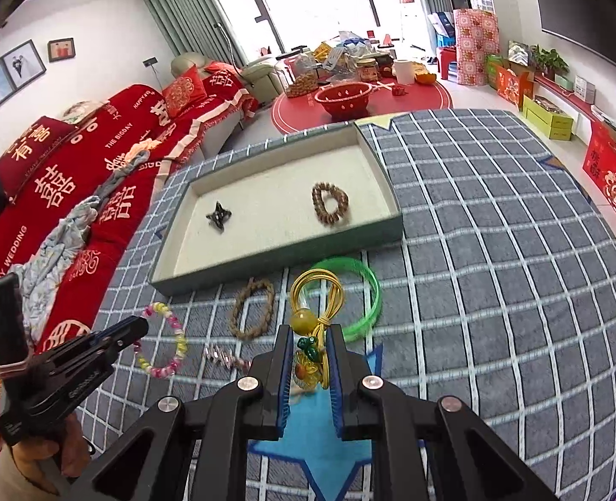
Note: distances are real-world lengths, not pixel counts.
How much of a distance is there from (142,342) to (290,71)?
130.4 centimetres

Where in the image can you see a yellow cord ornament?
(315,288)

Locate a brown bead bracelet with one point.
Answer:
[329,205]

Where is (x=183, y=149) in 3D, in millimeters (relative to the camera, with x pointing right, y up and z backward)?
(-659, 549, -1208)

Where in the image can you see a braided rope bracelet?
[251,309]

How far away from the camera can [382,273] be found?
0.741 feet

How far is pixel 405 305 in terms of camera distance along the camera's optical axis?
201mm

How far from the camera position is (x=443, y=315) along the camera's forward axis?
18.4 cm

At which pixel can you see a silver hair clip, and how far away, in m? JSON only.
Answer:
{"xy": [225, 356], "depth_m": 0.217}

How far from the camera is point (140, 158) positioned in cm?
111.5

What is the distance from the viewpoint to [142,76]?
1.844m

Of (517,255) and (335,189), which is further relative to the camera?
(335,189)

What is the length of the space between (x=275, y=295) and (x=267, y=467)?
157 mm

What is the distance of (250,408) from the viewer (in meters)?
0.065

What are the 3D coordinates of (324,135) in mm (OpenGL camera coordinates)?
(25, 173, -365)

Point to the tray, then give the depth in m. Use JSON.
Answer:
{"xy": [272, 258], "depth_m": 0.249}

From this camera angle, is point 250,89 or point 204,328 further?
point 250,89

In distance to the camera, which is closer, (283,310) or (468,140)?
(283,310)

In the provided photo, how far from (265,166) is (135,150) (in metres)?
1.312

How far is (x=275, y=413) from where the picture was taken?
0.062 meters

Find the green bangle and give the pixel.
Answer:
[365,301]

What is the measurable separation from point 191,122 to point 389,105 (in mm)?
1218

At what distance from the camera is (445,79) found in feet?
6.154
